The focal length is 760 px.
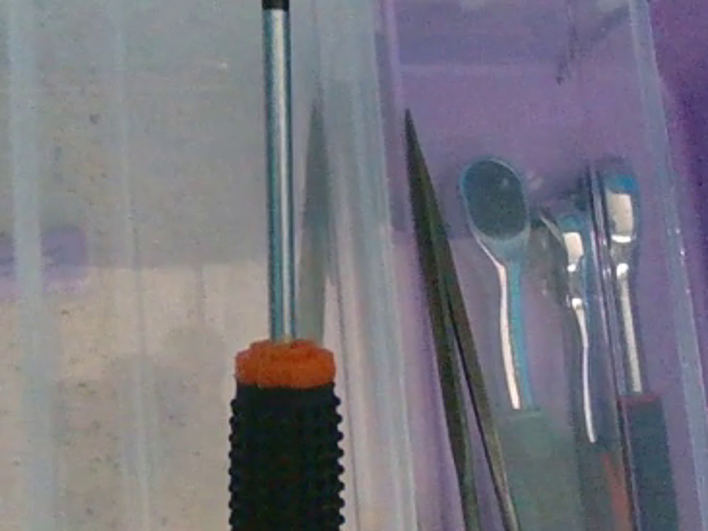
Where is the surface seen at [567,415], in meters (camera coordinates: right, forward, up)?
(0.074, 0.269, -0.053)

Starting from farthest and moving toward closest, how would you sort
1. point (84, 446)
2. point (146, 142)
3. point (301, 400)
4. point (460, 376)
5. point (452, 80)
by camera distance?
point (452, 80), point (146, 142), point (84, 446), point (460, 376), point (301, 400)

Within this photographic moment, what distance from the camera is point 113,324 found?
24.0cm

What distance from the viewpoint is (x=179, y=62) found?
0.263 metres

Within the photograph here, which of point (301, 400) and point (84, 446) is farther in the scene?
point (84, 446)

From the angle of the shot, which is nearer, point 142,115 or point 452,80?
point 142,115

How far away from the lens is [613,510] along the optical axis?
261 millimetres

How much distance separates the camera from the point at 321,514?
0.087m

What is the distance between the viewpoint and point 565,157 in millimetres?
293

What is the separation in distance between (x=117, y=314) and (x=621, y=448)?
177mm

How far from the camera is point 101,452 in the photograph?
0.760ft

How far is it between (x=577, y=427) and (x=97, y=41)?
0.696ft

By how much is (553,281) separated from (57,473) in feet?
0.590

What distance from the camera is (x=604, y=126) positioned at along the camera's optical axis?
0.991 ft

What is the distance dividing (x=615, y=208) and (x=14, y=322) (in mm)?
208

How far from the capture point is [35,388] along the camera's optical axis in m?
0.229

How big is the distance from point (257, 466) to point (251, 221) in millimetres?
178

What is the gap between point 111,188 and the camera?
24.8cm

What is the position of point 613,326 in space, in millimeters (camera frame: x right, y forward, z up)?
(92, 281, -22)

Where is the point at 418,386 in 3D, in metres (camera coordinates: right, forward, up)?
(0.015, 0.182, -0.029)

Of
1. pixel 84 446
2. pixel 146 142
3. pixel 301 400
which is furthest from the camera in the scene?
pixel 146 142

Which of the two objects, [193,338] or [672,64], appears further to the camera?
[672,64]

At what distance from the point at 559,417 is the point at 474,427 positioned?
3.56 inches
